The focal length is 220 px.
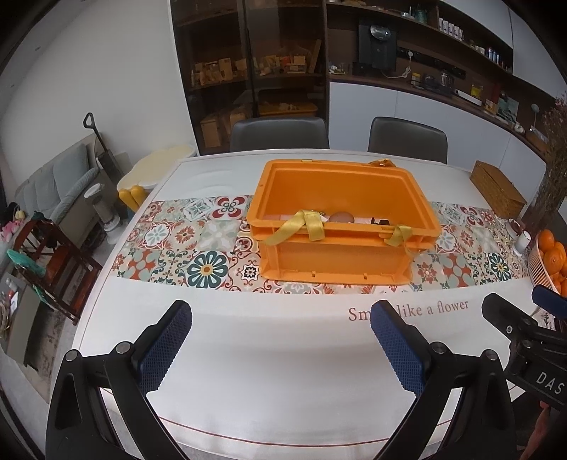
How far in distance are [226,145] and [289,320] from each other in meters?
1.367

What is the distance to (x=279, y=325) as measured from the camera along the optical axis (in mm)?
341

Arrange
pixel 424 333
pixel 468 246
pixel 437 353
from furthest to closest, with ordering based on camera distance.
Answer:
pixel 468 246, pixel 424 333, pixel 437 353

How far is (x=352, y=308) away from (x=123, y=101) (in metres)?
2.116

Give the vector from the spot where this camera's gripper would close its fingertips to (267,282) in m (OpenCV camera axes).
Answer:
(-0.025, 0.042, 0.269)

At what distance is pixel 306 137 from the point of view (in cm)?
75.7

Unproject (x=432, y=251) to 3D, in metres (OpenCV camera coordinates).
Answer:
(0.350, 0.025, 0.416)

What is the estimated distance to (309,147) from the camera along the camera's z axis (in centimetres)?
77.2

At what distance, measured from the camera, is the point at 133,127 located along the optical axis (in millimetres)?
1392

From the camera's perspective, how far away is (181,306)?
9.9 cm

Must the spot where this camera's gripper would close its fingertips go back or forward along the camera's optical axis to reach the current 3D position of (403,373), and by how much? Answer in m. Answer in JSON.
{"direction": "back", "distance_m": 0.063}

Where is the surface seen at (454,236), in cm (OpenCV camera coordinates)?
(45.4, -1.2, 43.6)

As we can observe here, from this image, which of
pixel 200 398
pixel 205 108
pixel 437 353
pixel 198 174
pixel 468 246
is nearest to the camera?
pixel 437 353

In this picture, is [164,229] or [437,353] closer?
[437,353]

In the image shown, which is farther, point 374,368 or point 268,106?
point 268,106

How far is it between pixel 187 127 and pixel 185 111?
34.4cm

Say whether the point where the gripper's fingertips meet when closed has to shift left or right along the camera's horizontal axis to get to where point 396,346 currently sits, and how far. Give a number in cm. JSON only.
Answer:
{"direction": "right", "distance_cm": 5.1}

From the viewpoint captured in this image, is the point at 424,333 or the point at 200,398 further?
the point at 424,333

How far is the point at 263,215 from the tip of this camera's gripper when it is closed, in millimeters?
212

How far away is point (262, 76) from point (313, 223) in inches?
45.64

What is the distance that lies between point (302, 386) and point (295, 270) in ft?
0.662

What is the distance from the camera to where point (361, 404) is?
237 mm

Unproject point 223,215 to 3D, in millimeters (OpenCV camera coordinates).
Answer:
(-145, -64, 536)

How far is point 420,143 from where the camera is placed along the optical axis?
705 mm

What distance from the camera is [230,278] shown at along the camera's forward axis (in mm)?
409

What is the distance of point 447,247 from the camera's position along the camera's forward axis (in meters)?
0.418

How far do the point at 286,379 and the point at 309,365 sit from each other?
4.0 centimetres
